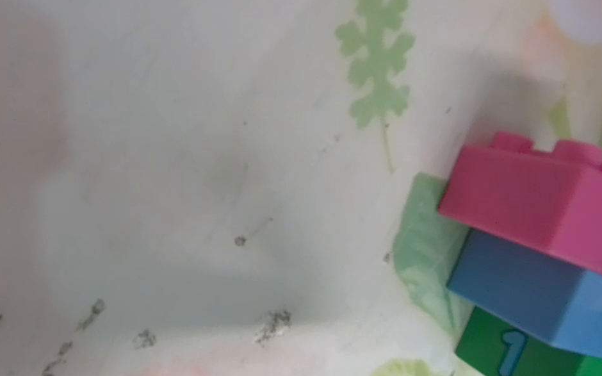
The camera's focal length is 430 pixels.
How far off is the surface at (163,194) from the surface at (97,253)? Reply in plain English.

The direct distance between the surface at (97,253) and the surface at (163,194) works out to 1.8 centimetres.

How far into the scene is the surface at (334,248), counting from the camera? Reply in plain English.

Along the camera's viewing axis, the surface at (334,248) is 11.6 centimetres out.

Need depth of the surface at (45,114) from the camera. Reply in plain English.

The estimated depth of the surface at (45,114) from the camera is 7.5 centimetres.

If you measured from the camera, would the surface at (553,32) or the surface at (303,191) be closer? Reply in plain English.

Out of the surface at (553,32) and the surface at (303,191), closest to the camera is the surface at (303,191).

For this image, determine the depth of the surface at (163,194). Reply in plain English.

The distance between the lens and the surface at (163,194) is 9.0 centimetres.

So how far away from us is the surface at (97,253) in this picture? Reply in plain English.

The distance from the camera to the surface at (97,253) comes out to 8.5 centimetres.

